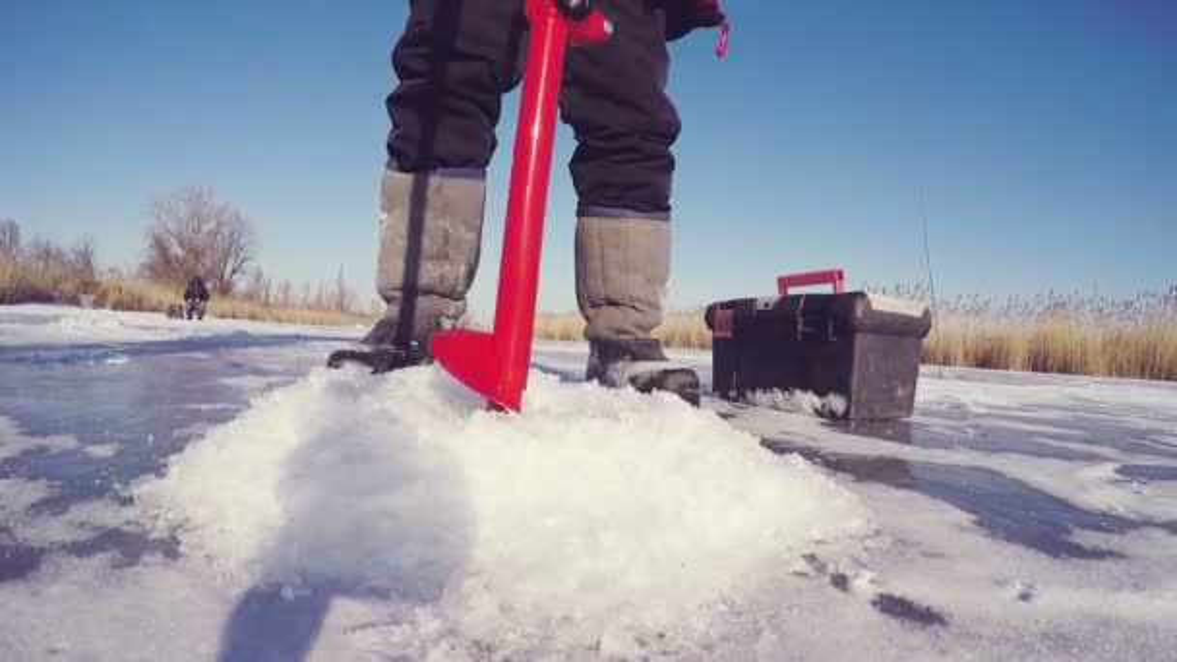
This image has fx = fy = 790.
Comparing the black toolbox with the gray rubber boot at <421, 264>, the object at greater depth is the black toolbox.
Relative to the camera, the spot at pixel <637, 291> sits at a depth of 1.33 m.
The spot at pixel <390, 275> has a depth from the camera of 1.29 m.
Taking depth into account, the black toolbox at <821, 347> and the gray rubber boot at <421, 264> are 0.85 m apart.
The distance between the lens and the spot at pixel <434, 105> is 1.28 m.
From the spot at pixel <637, 291> to the spot at pixel <624, 217> it is 0.13 m.
A string stretched from the spot at pixel <390, 275> to the spot at pixel <434, 105> would measure 0.29 m.
